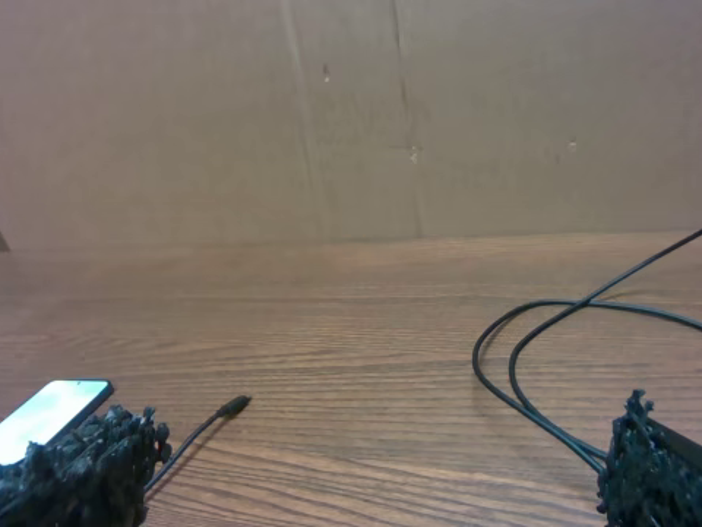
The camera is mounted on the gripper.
sideways offset the phone vs gripper
Measure in inches. Number only. Positive means left.
Answer: 11.5
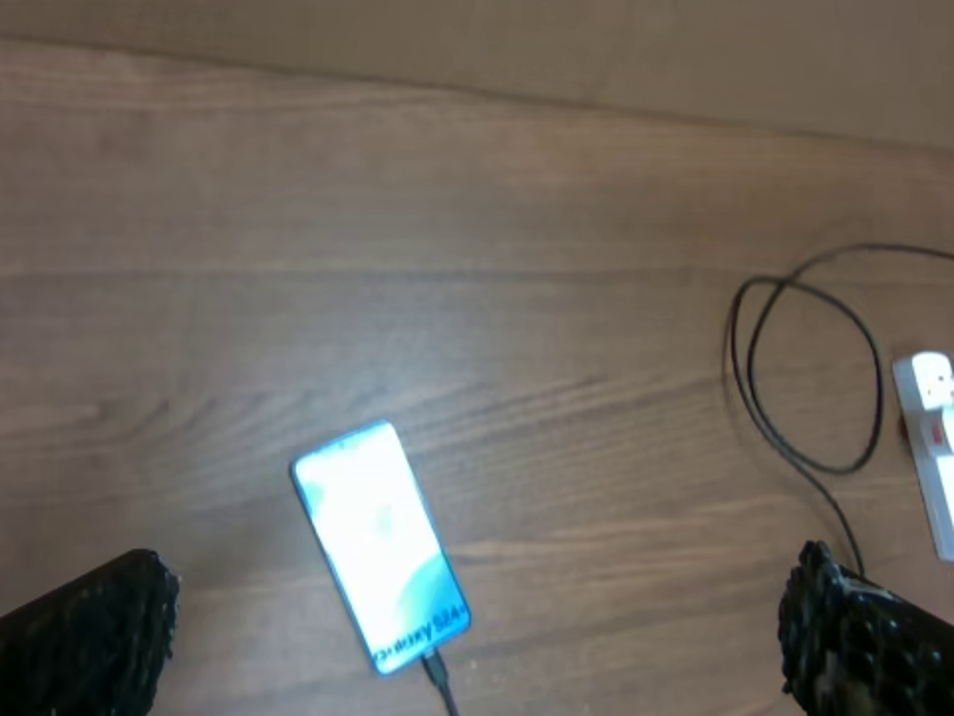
sideways offset the phone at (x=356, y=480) vs gripper
Measure in inches. Number only. Count left as positive.
Answer: 3.6
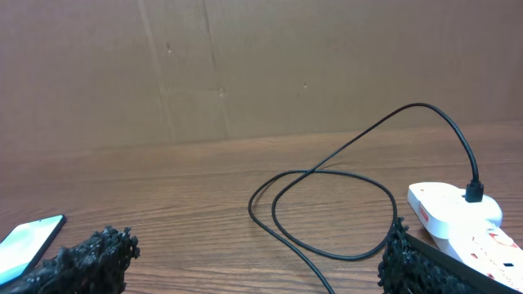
sideways offset the connector vs gripper
Measure in inches. Number only. Use signs: + is left.
Answer: -8.6
